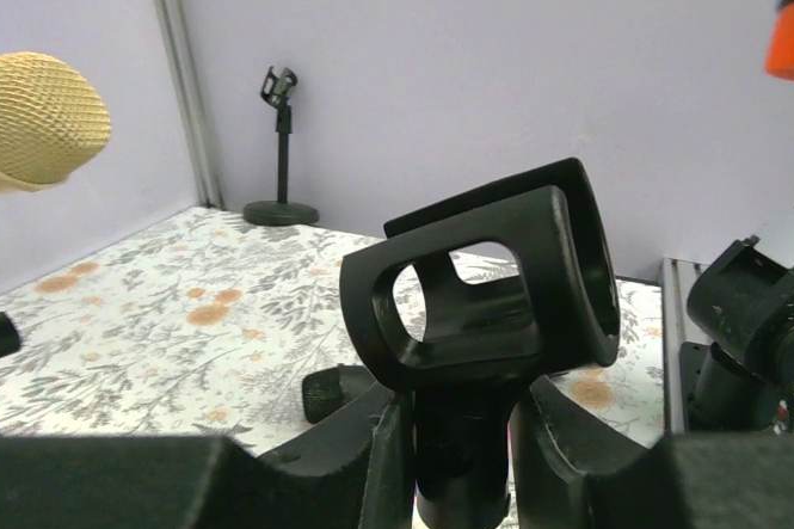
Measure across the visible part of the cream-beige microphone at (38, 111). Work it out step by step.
True size ≈ 5.0 cm
Edge pixels: (38, 53), (38, 189)
Size in the image = 189 − 53 = 136 px
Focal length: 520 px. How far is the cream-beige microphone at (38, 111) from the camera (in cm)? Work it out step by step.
Depth = focal length × true size / size in the image = 520 × 5.0 / 136 = 19.1 cm
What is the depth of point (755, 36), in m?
0.566
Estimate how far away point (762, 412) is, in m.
0.396
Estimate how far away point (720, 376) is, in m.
0.400
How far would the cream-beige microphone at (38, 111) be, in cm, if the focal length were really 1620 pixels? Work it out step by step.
Depth = focal length × true size / size in the image = 1620 × 5.0 / 136 = 59.6 cm
